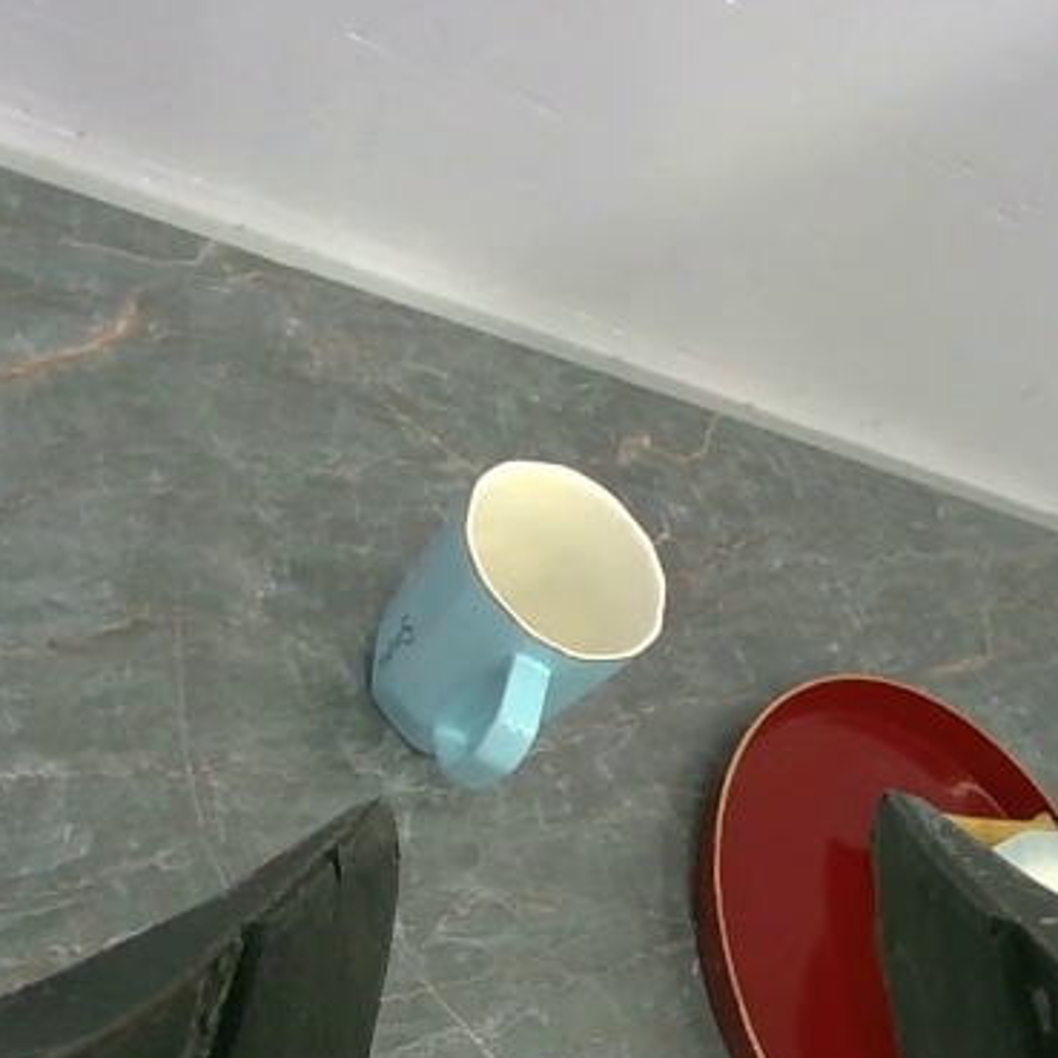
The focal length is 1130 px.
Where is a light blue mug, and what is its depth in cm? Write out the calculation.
Pixel: (583, 566)
Endpoints: (396, 728), (621, 503)
Span in the image = √((621 − 396)² + (728 − 503)²) = 318 px
Actual span ≈ 12.4 cm
Distance from the camera = focal length × actual span / span in the image = 1130 × 12.4 / 318 = 44.1 cm
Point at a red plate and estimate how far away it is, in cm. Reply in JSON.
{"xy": [787, 927], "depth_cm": 52.8}
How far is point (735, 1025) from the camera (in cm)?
46.1
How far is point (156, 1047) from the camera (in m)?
0.076
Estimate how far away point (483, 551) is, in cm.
41.4
